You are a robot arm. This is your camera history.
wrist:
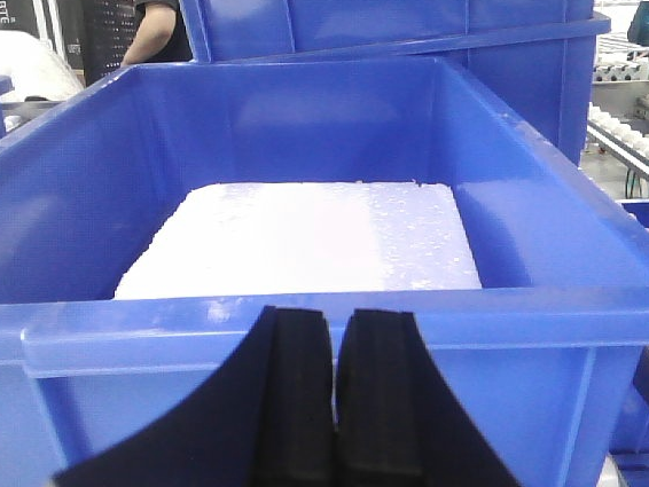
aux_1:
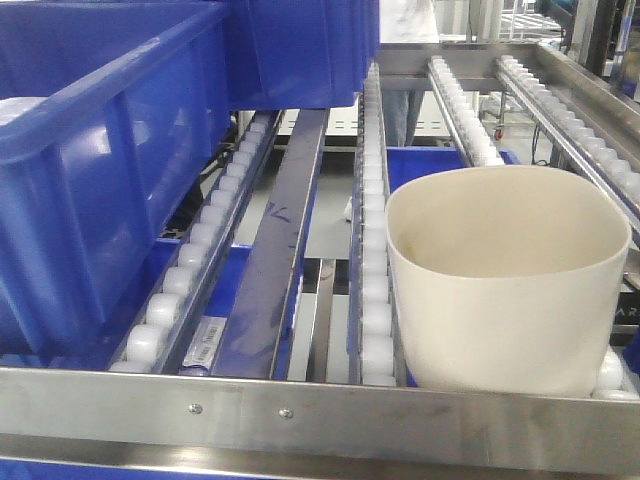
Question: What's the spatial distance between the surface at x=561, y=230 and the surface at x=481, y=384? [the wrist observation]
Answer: Roughly 10.8 cm

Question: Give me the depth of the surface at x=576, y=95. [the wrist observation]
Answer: Roughly 63.9 cm

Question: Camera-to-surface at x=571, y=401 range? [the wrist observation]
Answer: Roughly 22.8 cm

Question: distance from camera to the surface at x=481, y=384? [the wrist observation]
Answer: Roughly 22.4 cm

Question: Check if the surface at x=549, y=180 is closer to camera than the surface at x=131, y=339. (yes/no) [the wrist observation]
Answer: No

